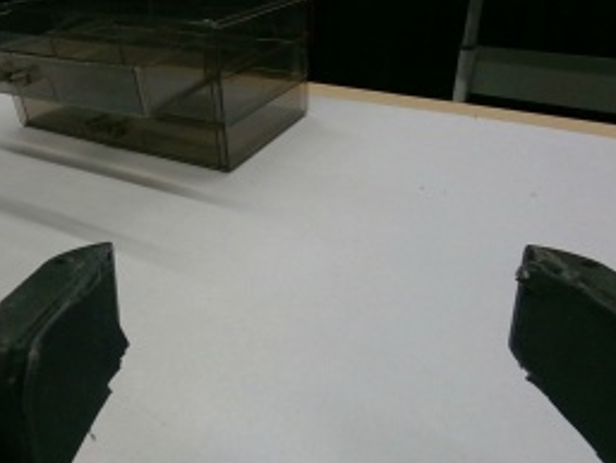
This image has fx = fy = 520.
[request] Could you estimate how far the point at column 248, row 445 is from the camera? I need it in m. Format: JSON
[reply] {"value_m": 0.193}
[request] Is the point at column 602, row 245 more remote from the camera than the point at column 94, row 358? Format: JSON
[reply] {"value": true}
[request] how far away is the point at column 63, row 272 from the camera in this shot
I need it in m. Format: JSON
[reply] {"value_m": 0.078}
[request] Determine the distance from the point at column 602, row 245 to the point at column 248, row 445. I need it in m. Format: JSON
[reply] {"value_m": 0.230}
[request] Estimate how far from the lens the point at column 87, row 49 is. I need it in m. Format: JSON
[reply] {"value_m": 0.394}
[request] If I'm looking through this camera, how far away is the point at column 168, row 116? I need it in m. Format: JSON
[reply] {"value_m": 0.382}
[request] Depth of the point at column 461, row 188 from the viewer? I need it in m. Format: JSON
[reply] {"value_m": 0.360}
